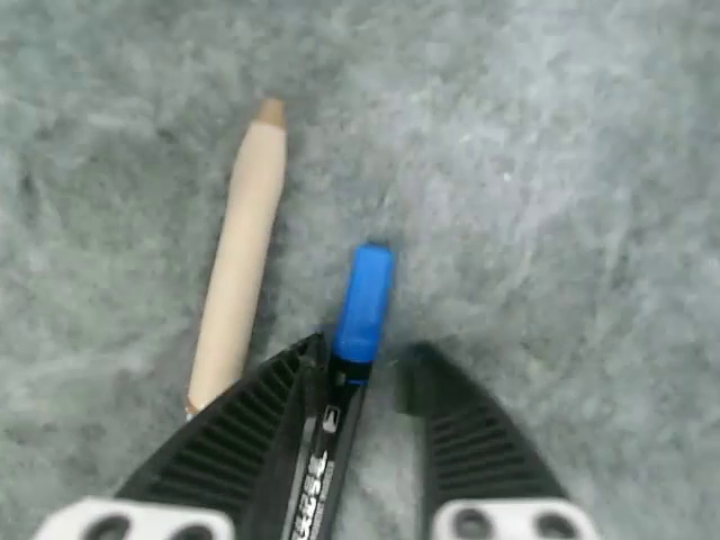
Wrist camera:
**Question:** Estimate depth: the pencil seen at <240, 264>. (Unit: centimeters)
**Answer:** around 11.0cm

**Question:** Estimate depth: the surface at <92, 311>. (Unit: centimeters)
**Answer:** around 12.4cm

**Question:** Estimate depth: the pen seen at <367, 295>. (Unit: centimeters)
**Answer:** around 11.4cm

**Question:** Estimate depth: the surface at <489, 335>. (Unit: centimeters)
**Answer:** around 11.8cm

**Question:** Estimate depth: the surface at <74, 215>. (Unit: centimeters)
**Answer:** around 12.2cm

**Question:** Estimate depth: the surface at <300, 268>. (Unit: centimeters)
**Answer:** around 11.9cm

